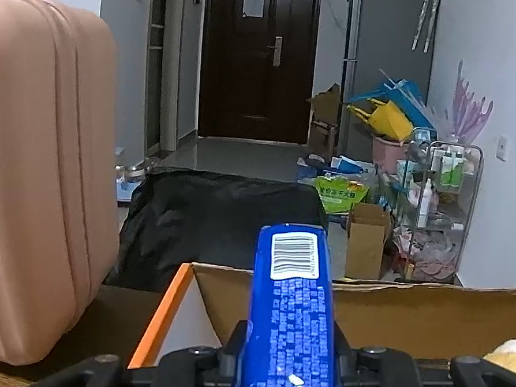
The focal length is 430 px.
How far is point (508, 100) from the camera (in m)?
1.50
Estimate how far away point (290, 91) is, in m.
4.48
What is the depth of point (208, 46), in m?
4.30
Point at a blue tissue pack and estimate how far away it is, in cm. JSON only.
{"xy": [289, 353], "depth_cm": 11.1}
